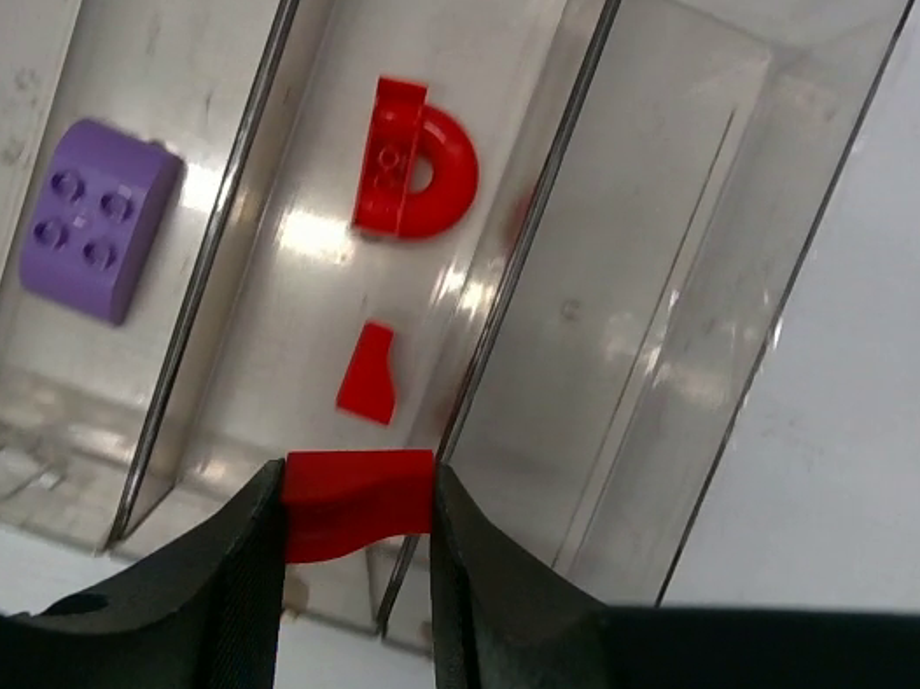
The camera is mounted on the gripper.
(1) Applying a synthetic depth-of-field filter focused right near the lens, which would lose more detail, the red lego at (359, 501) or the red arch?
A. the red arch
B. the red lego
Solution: A
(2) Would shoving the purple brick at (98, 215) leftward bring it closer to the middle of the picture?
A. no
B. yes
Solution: A
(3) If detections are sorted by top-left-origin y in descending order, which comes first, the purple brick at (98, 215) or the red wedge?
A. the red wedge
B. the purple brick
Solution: A
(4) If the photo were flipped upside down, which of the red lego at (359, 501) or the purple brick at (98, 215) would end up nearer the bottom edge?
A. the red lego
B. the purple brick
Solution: B
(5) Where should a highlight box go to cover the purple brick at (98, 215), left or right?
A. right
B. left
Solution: B
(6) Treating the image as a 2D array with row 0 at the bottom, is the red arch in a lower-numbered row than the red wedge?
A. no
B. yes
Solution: A
